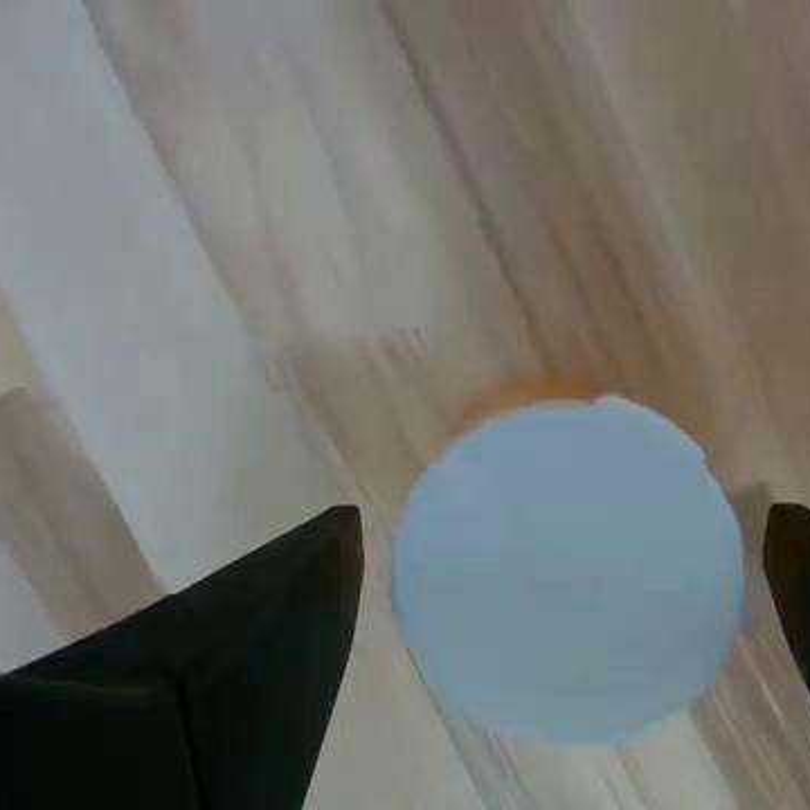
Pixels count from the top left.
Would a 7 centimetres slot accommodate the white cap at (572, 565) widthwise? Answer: Yep.
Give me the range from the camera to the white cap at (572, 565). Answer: Approximately 9.1 centimetres.
